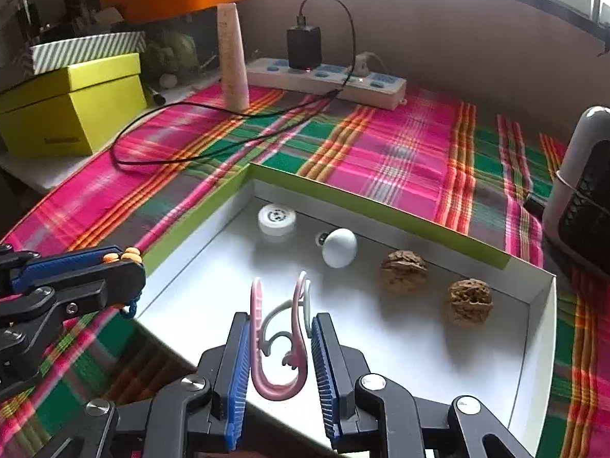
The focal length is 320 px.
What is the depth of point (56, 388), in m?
0.160
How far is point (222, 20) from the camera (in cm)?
30.9
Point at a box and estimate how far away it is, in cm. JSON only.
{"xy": [70, 110], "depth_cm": 31.5}
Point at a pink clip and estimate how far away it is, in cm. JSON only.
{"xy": [296, 358], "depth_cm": 11.0}
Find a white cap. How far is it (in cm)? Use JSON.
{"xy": [276, 219], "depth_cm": 21.8}
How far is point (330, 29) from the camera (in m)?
0.474
